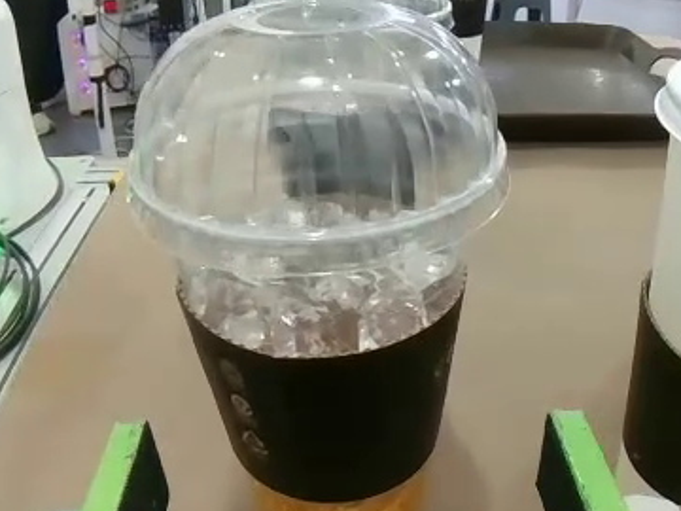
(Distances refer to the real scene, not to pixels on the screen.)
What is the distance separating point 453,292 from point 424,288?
14 millimetres

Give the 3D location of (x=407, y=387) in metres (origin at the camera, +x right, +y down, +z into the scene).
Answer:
(0.016, 0.032, 0.166)

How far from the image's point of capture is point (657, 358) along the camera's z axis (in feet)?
0.611

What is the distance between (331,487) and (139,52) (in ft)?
9.484

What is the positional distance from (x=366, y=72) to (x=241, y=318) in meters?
0.059

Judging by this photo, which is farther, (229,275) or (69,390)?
(69,390)

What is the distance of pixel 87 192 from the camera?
769 millimetres

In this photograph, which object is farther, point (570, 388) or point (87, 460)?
point (570, 388)

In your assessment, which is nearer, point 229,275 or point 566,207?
point 229,275

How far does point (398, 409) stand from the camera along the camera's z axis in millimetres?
169

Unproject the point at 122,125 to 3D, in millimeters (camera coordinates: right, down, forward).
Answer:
(-946, -542, 2813)

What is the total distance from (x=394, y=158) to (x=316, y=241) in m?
0.022

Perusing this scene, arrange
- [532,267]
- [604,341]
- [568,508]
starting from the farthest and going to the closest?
[532,267]
[604,341]
[568,508]

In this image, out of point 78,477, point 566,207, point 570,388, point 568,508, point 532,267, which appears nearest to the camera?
point 568,508

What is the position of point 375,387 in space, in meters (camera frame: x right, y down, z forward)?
(0.008, 0.031, 0.160)

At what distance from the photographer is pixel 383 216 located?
0.426 feet

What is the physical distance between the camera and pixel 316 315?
0.144 meters

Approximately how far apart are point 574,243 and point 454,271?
0.263m

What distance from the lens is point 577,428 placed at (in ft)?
0.439

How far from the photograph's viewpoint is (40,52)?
8.834 feet

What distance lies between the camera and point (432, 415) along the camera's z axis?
186 millimetres

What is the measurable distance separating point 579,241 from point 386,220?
0.962ft

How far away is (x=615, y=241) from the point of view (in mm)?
389
